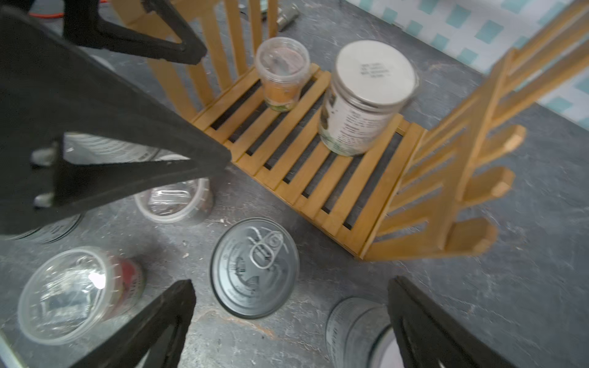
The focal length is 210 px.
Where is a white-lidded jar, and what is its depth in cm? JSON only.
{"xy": [375, 79], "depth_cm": 21.1}
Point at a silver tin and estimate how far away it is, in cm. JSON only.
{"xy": [254, 263], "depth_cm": 17.6}
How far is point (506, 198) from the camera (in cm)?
30.5
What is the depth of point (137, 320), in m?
0.070
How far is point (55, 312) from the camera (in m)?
0.170
